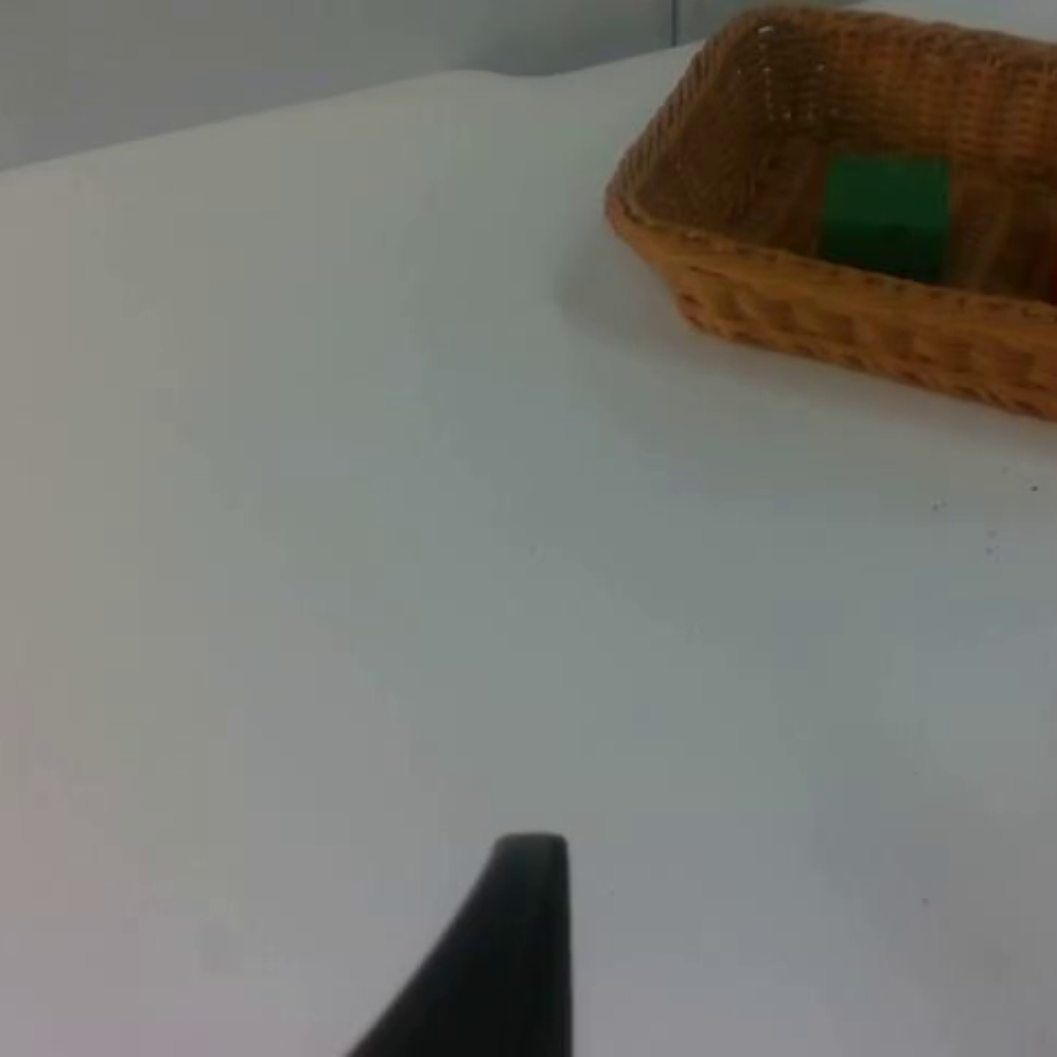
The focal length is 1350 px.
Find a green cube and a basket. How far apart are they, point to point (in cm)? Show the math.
Green cube: at (884, 203), depth ≈ 54.8 cm
Basket: at (716, 188), depth ≈ 62.0 cm
Offset in the image plane ≈ 6.7 cm
Depth offset = 62.0 − 54.8 = 7.2 cm
Distance = √(offset in the image plane² + depth offset²) = √(6.7² + 7.2²) = 9.8 cm
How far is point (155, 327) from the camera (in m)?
0.614
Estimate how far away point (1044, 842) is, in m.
0.432
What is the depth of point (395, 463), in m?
0.552
